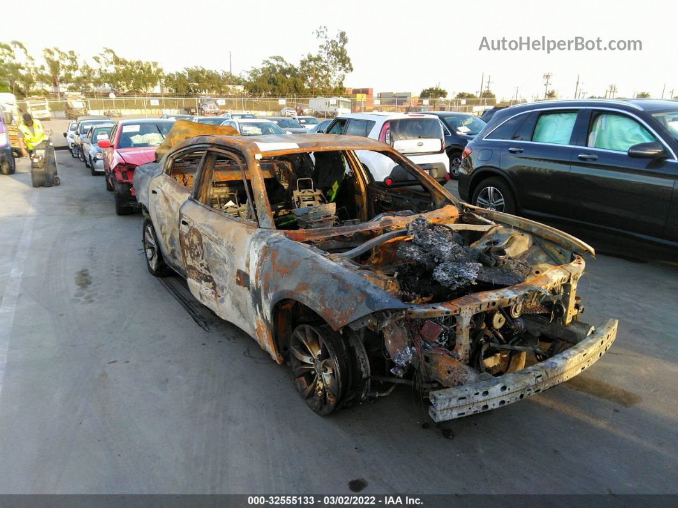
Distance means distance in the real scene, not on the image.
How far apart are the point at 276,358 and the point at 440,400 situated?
1.36m

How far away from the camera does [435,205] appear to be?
14.3 feet

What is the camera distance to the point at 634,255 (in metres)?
6.13

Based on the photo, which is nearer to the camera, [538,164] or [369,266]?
[369,266]

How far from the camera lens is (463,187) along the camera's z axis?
7.52 meters

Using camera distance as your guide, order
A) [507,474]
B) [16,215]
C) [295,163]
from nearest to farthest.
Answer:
1. [507,474]
2. [295,163]
3. [16,215]

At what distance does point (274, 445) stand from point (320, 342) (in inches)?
26.5

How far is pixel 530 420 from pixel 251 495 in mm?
1817

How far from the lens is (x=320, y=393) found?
3.10 metres

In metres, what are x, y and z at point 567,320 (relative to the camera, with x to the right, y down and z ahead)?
(1.57, 0.46, 3.21)

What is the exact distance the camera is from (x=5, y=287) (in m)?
5.50

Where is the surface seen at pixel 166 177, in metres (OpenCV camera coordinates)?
(-1.87, -0.83, 5.06)

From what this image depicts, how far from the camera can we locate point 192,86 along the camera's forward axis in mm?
59719

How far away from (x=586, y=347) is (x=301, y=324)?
1817 millimetres

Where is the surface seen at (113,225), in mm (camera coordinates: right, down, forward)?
(-4059, -507, 8453)

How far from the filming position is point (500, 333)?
3.05m

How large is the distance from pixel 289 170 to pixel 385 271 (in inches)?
93.7

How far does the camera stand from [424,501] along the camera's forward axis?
8.02 ft

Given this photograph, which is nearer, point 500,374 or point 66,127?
point 500,374

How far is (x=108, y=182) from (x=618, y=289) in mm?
10672

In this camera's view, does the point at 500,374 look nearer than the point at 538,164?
Yes

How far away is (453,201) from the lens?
4332mm

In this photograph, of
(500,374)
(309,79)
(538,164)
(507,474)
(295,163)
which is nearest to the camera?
(507,474)
